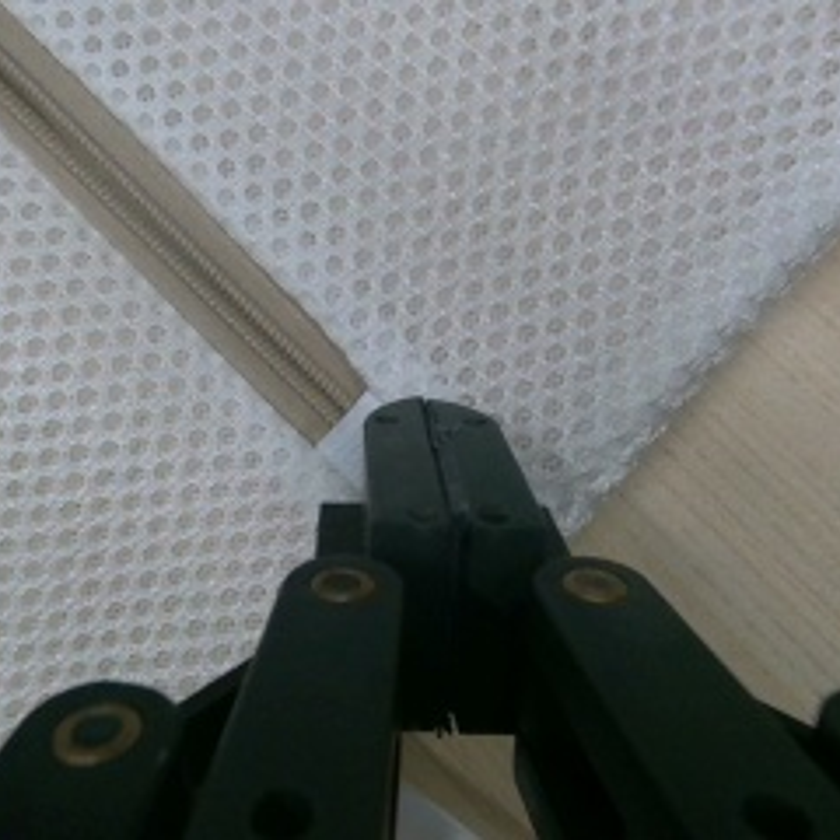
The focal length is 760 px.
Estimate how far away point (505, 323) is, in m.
0.109
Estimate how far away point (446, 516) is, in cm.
7.2
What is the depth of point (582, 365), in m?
0.108
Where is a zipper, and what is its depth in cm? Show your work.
Pixel: (148, 194)
Opposite edges: (96, 229), (163, 163)
Size in the image = √((163 − 96)² + (229 − 163)²) = 94 px
True size ≈ 1.5 cm
Depth = focal length × true size ÷ size in the image = 760 × 1.5 ÷ 94 = 12.1 cm
